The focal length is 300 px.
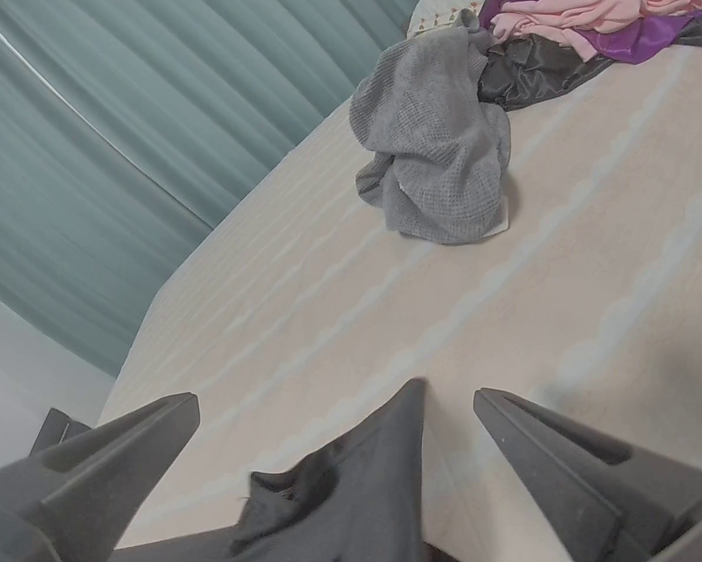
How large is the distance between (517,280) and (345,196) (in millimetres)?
300

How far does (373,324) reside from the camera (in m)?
0.24

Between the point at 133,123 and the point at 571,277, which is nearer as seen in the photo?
the point at 571,277

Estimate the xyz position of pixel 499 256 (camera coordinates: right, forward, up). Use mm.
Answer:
(103, 200, 15)

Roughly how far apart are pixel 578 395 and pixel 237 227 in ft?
2.85

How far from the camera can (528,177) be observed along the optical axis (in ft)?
0.71

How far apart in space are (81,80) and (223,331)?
1489 mm

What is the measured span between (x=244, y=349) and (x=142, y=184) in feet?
4.50

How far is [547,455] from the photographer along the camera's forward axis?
61mm

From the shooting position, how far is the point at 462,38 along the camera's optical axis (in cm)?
24.3

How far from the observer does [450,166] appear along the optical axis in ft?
0.63

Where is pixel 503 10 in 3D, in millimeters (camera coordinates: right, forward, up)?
(186, 251, 306)

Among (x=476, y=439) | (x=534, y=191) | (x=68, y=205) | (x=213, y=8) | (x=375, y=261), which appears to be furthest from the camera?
(x=68, y=205)

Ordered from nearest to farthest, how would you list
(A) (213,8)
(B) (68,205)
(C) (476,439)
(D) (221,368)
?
(C) (476,439) → (D) (221,368) → (A) (213,8) → (B) (68,205)

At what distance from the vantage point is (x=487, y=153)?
0.671 ft

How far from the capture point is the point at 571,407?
0.401ft

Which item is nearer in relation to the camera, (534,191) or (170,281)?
(534,191)

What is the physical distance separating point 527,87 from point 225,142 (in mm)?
1316

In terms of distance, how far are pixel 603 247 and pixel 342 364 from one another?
0.20 m

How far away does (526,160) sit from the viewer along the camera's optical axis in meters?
0.23

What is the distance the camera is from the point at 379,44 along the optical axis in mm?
1131

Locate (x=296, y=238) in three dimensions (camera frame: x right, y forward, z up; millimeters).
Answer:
(-85, 464, 66)
